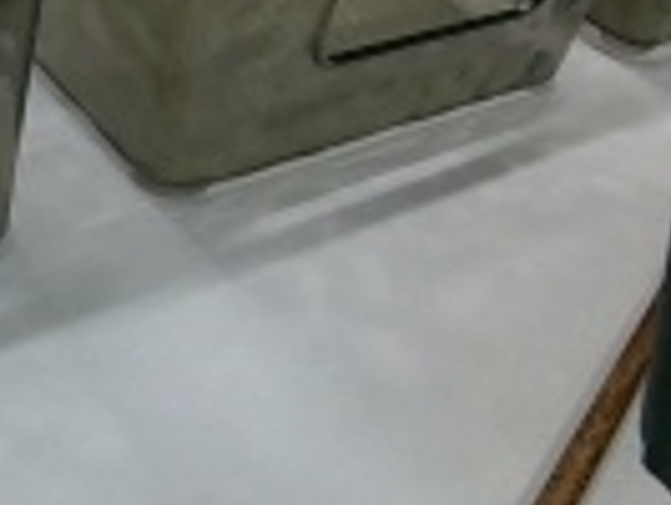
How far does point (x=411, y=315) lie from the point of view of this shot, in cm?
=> Estimated at 24.9 centimeters.
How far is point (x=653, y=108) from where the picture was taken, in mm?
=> That's 349 millimeters.
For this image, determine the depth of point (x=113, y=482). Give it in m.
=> Looks like 0.193 meters.
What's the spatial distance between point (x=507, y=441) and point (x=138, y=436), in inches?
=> Around 2.9 inches, point to point.
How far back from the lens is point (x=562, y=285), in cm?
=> 27.2 centimeters from the camera.
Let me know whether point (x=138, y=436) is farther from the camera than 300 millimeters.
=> Nope
